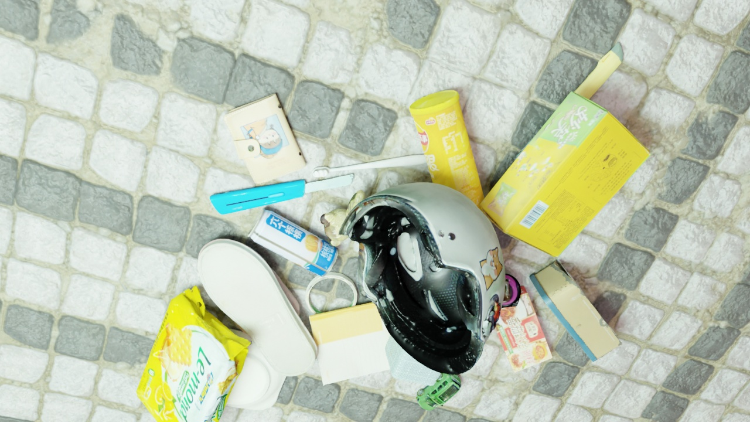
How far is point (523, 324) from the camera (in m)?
0.931
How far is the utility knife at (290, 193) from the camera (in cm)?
81.7
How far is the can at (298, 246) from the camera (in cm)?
83.1
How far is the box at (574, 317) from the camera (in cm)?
89.7
